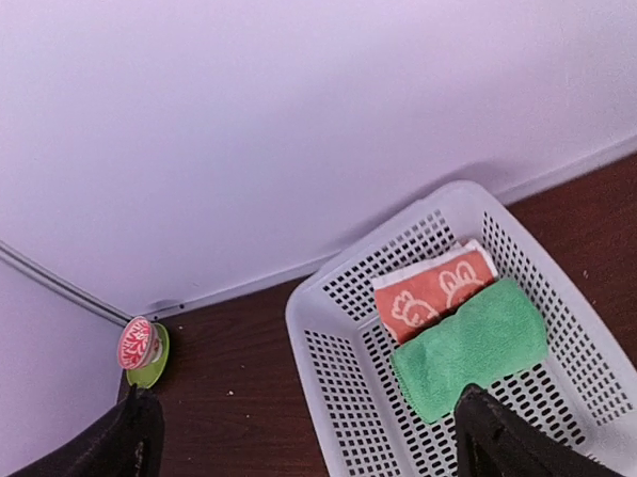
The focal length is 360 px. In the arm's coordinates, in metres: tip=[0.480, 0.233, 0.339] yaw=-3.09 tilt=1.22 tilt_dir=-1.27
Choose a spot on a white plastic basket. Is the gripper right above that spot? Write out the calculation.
White plastic basket: at (578, 396)
Where the gripper would land: (482, 443)
Offset right in the image ≈ 0.109 m
Offset up in the image ≈ 0.016 m
Image right, in the arm's axes = (cos(yaw), sin(yaw)) = (cos(-3.09), sin(-3.09)) = (-0.999, -0.052)
Image up, in the arm's axes = (-sin(yaw), cos(yaw)) = (0.052, -0.999)
Move = offset right × image right + offset up × image up = 0.109 × (-0.999, -0.052) + 0.016 × (0.052, -0.999) = (-0.108, -0.022) m
New position = tip + move = (0.480, 0.233) + (-0.108, -0.022) = (0.372, 0.211) m
Length of the move = √((-0.108)² + (-0.022)²) = 0.110 m
Lined up (within 0.02 m)? 0.110 ≥ 0.02, so no
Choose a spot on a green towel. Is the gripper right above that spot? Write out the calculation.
Green towel: at (493, 338)
Where the gripper would land: (482, 443)
Offset right in the image ≈ 0.040 m
Offset up in the image ≈ 0.089 m
Image right, in the arm's axes = (cos(yaw), sin(yaw)) = (cos(-3.09), sin(-3.09)) = (-0.999, -0.052)
Image up, in the arm's axes = (-sin(yaw), cos(yaw)) = (0.052, -0.999)
Move = offset right × image right + offset up × image up = 0.040 × (-0.999, -0.052) + 0.089 × (0.052, -0.999) = (-0.035, -0.091) m
New position = tip + move = (0.480, 0.233) + (-0.035, -0.091) = (0.445, 0.142) m
Length of the move = √((-0.035)² + (-0.091)²) = 0.097 m
Lined up (within 0.02 m)? 0.097 ≥ 0.02, so no
